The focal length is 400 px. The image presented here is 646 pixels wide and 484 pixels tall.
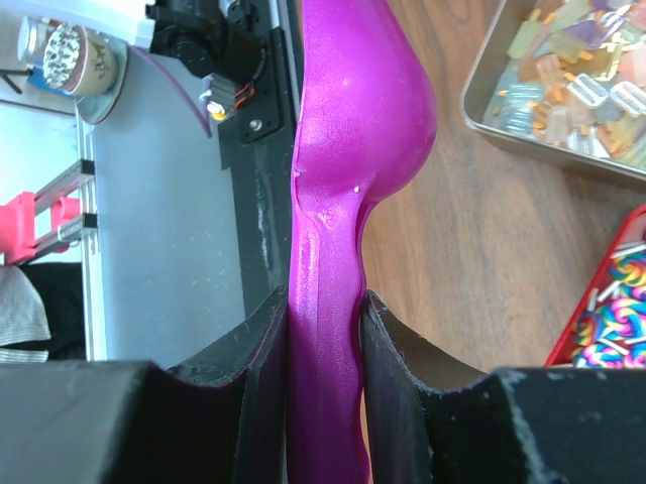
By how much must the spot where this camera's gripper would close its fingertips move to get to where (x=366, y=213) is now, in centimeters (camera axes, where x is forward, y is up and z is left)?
(-2.2, 2.9, -1.3)

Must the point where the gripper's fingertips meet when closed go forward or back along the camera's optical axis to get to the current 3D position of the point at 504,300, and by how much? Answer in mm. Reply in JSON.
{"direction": "forward", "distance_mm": 174}

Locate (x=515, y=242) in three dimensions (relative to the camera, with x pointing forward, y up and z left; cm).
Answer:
(32.0, 0.5, -14.9)

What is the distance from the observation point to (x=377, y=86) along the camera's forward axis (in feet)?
0.382

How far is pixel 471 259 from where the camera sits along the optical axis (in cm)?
34.0

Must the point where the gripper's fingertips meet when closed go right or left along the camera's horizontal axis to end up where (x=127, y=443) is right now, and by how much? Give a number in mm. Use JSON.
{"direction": "left", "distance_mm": 16}

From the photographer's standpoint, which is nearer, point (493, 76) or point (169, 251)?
point (493, 76)

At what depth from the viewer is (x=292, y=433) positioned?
0.109 m

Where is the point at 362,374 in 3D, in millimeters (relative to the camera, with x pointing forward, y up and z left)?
(114, -36, -9)

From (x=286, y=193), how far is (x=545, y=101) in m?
0.280

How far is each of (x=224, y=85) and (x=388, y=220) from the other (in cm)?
28.5

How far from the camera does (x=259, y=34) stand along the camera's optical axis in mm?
497

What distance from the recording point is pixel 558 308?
0.299m

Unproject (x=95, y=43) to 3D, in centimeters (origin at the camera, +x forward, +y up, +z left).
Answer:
(69.5, 36.3, 41.8)

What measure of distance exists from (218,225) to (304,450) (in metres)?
0.467

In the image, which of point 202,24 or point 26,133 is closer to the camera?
point 202,24

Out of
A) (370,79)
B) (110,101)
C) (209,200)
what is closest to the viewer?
(370,79)

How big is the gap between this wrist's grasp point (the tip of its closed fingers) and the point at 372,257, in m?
0.255

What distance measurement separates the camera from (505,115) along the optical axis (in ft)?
1.053

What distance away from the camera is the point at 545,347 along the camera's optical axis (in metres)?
0.304

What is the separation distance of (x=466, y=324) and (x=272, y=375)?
28.9 centimetres

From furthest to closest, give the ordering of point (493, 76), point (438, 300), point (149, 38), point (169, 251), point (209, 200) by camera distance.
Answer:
point (169, 251), point (209, 200), point (149, 38), point (438, 300), point (493, 76)

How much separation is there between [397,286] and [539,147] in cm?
17.3

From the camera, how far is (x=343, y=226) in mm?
122

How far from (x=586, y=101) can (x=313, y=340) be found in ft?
0.938

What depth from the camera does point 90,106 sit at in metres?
0.794
